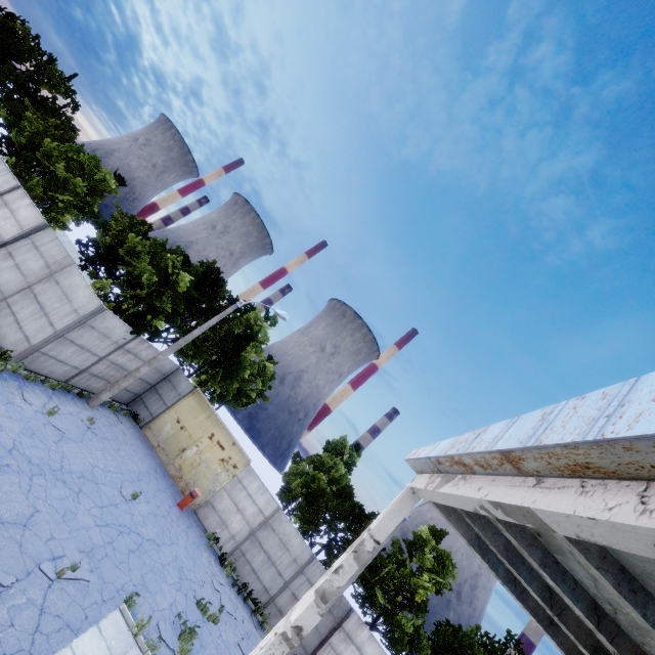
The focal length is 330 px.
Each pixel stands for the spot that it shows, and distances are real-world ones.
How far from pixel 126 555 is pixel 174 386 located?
36.4 feet

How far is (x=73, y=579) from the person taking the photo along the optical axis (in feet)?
27.2

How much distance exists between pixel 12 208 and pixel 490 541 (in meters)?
21.8

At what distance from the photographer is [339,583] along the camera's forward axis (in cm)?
630

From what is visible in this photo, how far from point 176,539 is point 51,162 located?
2180cm

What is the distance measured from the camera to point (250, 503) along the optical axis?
60.4ft

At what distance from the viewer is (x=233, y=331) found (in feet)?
78.2

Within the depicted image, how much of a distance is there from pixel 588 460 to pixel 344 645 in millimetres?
19835

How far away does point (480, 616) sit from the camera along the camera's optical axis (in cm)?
7169

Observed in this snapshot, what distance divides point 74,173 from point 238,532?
868 inches

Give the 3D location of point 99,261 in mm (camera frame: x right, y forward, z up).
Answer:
(-12505, 17984, 3625)

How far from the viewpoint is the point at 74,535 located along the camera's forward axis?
368 inches

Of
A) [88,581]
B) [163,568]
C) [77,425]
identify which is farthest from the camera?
[77,425]

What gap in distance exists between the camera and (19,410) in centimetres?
1101

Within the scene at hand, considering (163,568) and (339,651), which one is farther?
(339,651)

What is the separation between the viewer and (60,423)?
41.3 feet

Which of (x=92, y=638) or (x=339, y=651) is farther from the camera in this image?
(x=339, y=651)

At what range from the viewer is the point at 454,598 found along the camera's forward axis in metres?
69.4

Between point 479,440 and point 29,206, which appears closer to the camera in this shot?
point 479,440

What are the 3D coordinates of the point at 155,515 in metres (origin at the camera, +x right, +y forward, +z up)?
(-7.46, 14.17, -8.13)

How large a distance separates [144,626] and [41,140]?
23.7m

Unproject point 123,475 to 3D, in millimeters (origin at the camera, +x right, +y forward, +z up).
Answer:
(-8801, 14117, -6375)

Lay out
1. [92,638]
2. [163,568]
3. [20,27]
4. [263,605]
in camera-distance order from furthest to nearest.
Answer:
1. [20,27]
2. [263,605]
3. [163,568]
4. [92,638]
